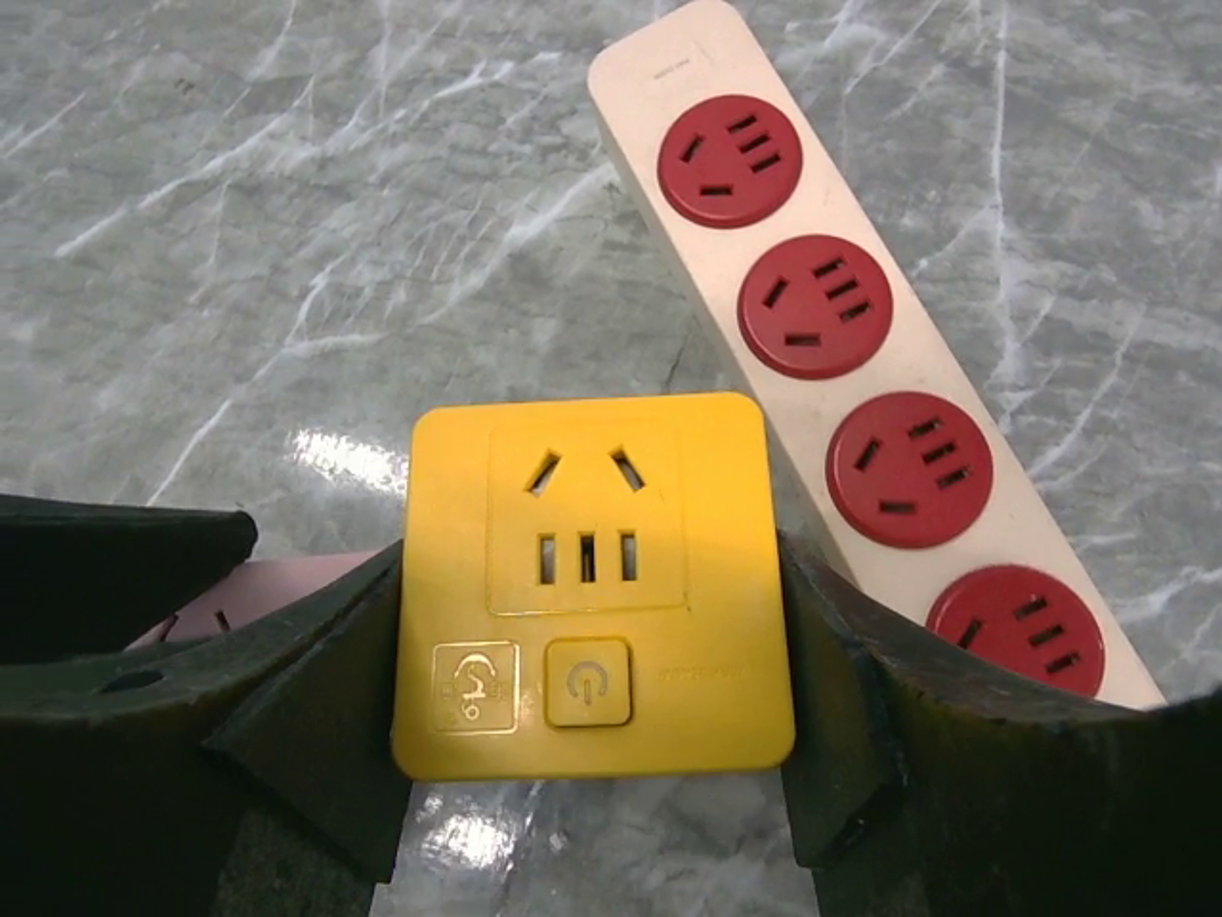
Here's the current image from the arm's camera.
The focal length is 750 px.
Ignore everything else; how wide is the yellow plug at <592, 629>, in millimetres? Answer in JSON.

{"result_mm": 57}

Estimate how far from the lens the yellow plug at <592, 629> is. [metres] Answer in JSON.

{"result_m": 0.111}

